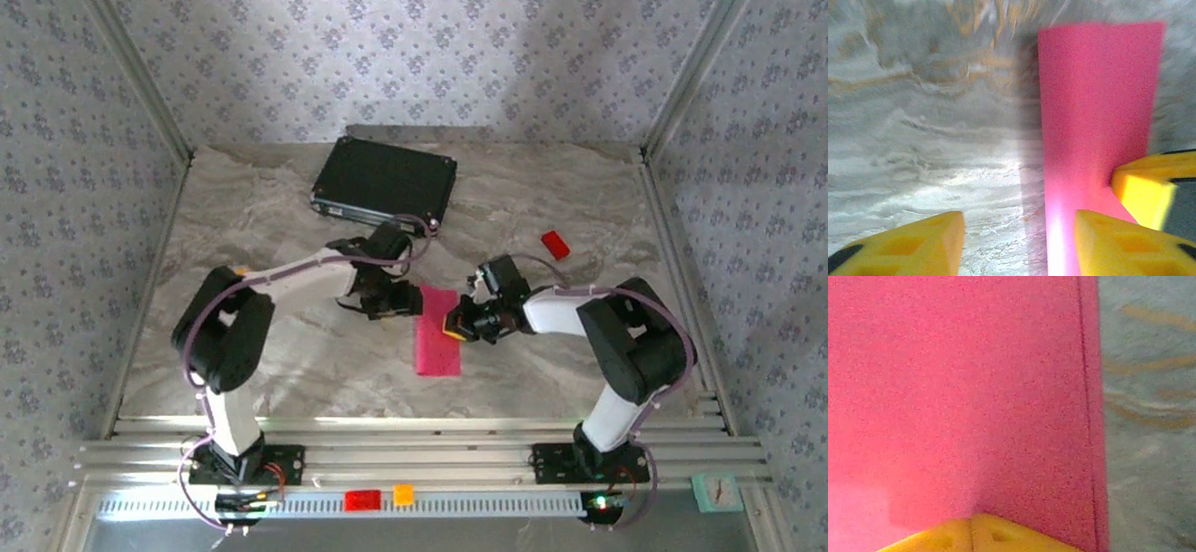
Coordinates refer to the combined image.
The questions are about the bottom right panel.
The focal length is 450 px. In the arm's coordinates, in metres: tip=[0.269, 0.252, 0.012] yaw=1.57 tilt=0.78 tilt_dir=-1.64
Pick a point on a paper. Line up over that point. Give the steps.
Paper: pixel (888, 300)
Spot straight below the gripper: (979, 534)
Gap right in the image ~ -0.024 m
Gap up in the image ~ 0.047 m
Image right, in the arm's axes = (cos(yaw), sin(yaw)) = (cos(1.57), sin(1.57)) = (0.001, 1.000)
Image up, in the arm's axes = (-sin(yaw), cos(yaw)) = (-1.000, 0.001)
Move = gap right * image right + gap up * image up = -0.024 * (0.001, 1.000) + 0.047 * (-1.000, 0.001) = (-0.047, -0.024) m
New position = tip + move = (0.269, 0.252) + (-0.047, -0.024) = (0.222, 0.228) m
Distance to move = sqrt((-0.047)**2 + (-0.024)**2) = 0.053 m
Lined up before moving (within 0.02 m)? 0.053 >= 0.02, so no
